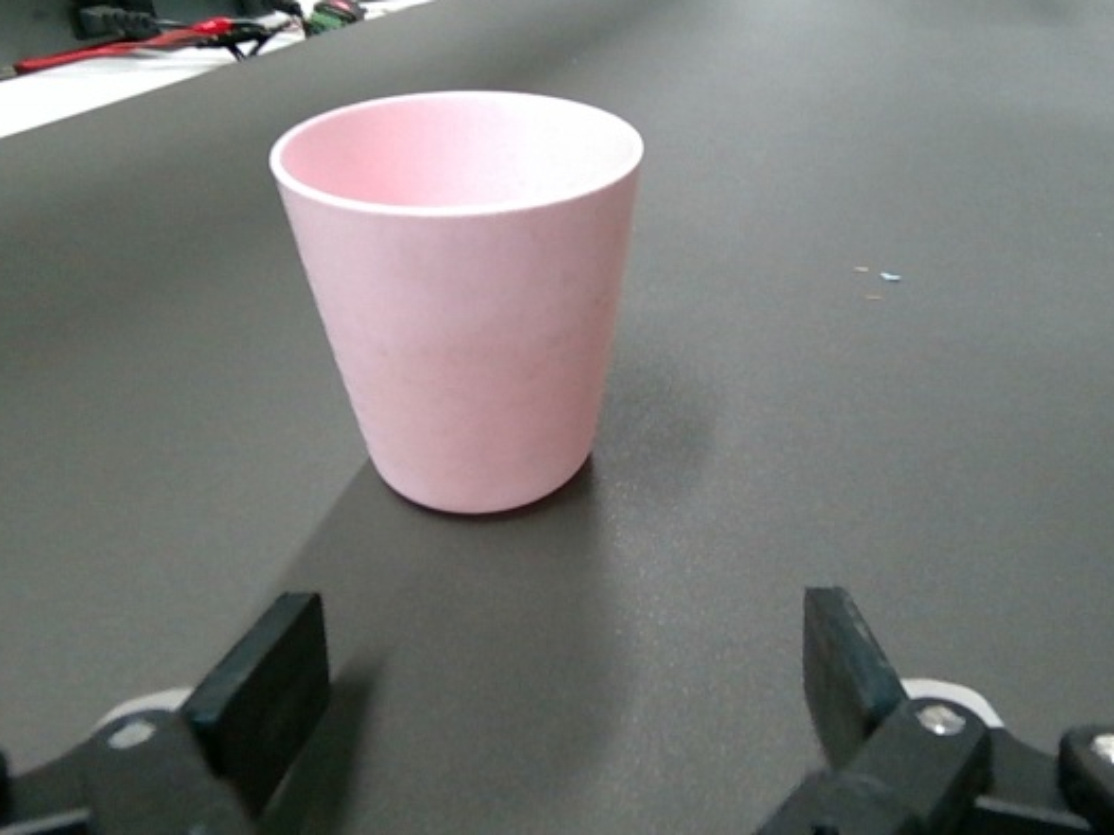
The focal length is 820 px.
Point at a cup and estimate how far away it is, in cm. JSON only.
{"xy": [460, 221], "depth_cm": 14.4}
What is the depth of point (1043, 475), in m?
0.214
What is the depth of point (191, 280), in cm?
29.0
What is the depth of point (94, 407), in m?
0.226
